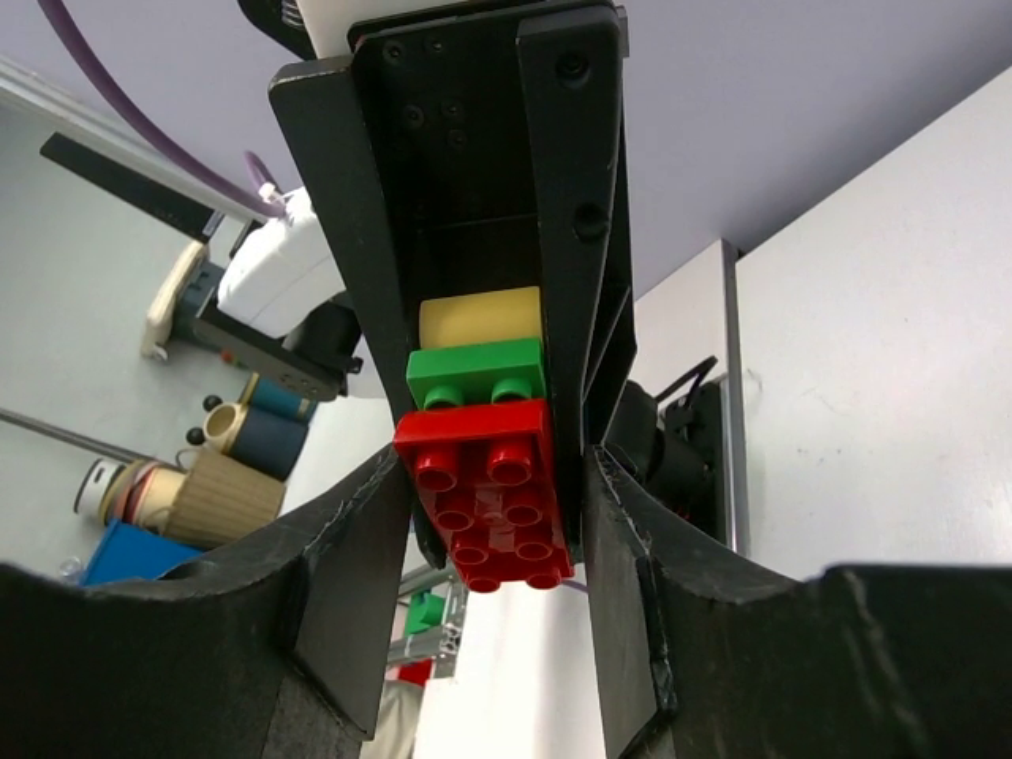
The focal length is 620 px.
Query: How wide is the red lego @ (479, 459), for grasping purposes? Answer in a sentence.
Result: Width-wise, the red lego @ (479, 459) comes in at 3.0 centimeters.
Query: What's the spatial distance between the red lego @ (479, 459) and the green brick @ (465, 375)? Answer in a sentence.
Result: Measured point to point, the red lego @ (479, 459) and the green brick @ (465, 375) are 2.0 centimeters apart.
